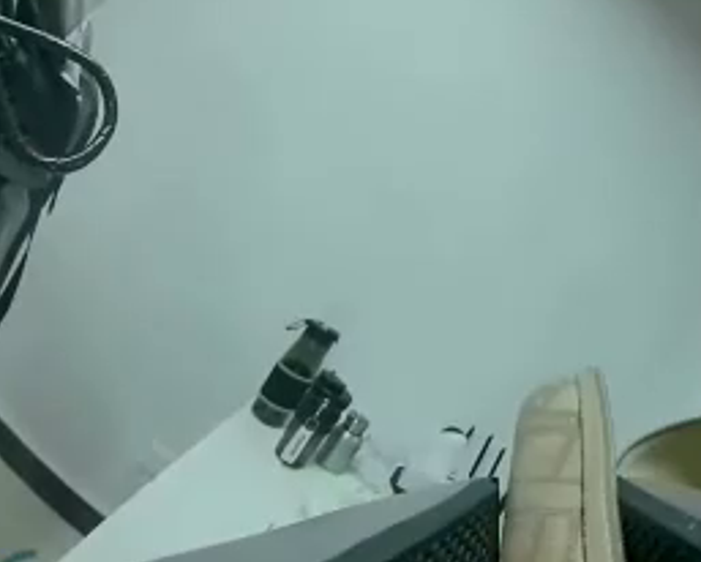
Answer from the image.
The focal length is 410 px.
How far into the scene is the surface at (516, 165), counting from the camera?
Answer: The camera is 104.7 cm from the surface at (516, 165).
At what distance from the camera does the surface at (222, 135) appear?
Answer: Around 117.4 cm.
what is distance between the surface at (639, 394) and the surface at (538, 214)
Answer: Roughly 63.7 cm in a straight line.
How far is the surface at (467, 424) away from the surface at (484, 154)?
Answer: It comes to 74.8 cm.
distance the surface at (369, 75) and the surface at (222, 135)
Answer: That's roughly 42.8 cm.
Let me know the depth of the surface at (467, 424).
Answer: The depth is 106.9 cm.
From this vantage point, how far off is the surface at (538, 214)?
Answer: I'd say 103.8 cm.
